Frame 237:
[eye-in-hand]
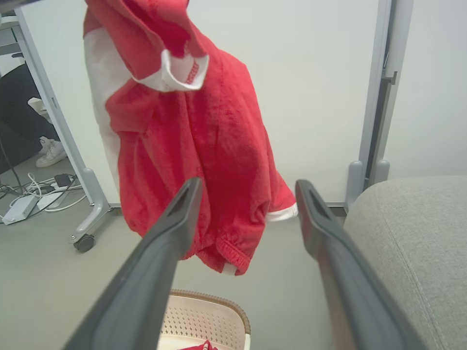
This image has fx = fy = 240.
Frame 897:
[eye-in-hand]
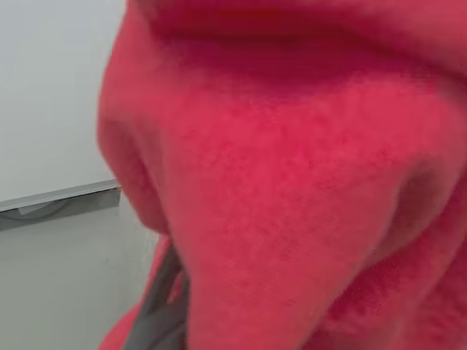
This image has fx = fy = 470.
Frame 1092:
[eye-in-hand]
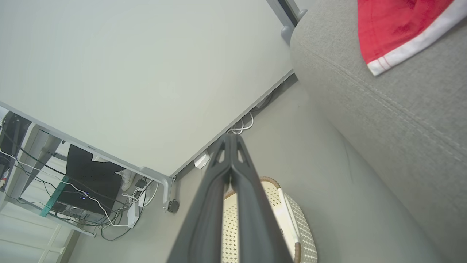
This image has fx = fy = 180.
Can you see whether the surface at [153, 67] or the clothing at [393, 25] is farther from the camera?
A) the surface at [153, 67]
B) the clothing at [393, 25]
A
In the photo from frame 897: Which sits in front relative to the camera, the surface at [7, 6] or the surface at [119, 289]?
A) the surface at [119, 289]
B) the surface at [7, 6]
B
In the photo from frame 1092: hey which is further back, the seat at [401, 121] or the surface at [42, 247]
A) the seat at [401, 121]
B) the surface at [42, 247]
B
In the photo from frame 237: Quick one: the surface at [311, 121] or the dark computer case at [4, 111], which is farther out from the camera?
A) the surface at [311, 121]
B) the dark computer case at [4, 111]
B
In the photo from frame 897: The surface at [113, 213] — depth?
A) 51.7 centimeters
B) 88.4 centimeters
B
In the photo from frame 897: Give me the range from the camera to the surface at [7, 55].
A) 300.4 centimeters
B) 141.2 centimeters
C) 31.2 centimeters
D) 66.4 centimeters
D
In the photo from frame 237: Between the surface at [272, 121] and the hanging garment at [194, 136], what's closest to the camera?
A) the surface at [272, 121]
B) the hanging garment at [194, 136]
B
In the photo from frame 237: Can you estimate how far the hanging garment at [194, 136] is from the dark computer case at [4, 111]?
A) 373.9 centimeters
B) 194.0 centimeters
B
